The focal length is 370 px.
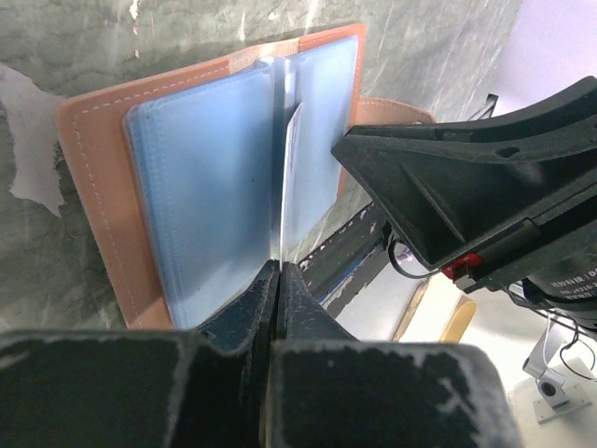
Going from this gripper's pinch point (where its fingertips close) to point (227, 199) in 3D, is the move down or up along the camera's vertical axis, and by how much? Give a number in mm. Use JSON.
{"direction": "up", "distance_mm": 29}

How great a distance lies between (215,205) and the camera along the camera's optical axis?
136 mm

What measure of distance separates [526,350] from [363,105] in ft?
2.872

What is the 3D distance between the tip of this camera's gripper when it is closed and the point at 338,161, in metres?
0.071

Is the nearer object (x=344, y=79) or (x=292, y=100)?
(x=292, y=100)

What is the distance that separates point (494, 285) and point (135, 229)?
156mm

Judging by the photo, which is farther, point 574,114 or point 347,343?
point 574,114

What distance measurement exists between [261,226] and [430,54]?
213mm

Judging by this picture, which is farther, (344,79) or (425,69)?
(425,69)

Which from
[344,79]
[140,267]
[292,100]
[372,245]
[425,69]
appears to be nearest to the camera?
[140,267]

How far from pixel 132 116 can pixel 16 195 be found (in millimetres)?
36

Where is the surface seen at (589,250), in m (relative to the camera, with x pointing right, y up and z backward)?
(0.123, -0.010, -0.153)

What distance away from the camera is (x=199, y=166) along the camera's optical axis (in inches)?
4.77

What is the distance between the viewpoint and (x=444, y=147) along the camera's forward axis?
0.163 meters

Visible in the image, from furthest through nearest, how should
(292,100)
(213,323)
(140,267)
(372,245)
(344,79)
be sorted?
(372,245) → (344,79) → (292,100) → (140,267) → (213,323)

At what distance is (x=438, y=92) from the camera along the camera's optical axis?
342 mm

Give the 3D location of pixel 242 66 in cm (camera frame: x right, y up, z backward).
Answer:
(-2.0, 5.7, -13.0)

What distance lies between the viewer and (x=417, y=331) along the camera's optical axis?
2.855 feet

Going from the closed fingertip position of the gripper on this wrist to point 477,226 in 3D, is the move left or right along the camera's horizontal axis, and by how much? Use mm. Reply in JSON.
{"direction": "right", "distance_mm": 83}

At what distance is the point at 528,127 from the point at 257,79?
0.130 meters

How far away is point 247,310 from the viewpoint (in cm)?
9.3

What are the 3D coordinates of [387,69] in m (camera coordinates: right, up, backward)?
(0.058, 0.101, -0.235)

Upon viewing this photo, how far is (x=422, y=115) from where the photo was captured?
0.212m

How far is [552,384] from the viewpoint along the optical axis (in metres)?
0.695

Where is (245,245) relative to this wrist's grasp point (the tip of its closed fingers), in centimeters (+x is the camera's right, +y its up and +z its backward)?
(-2.5, 1.0, -1.6)

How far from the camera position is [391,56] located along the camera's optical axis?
23.1 centimetres

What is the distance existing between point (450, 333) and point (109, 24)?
958 millimetres
